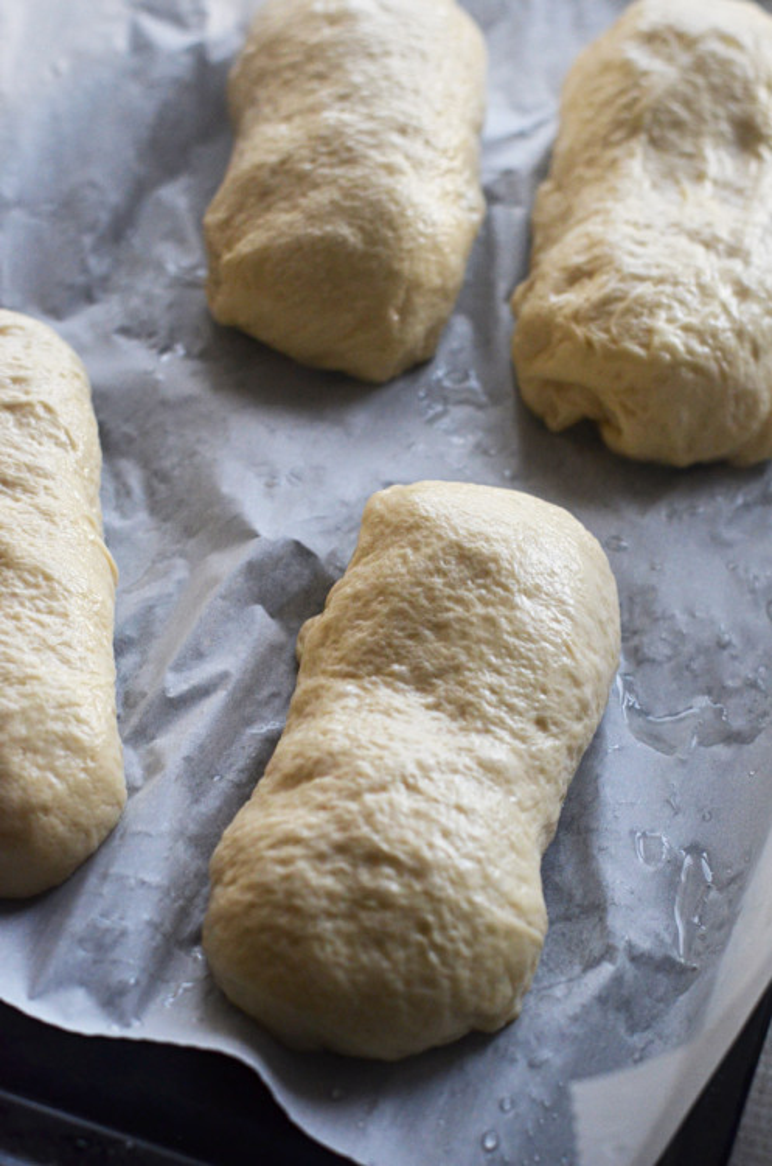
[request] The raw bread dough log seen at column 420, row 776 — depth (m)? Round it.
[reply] Around 0.38 metres.
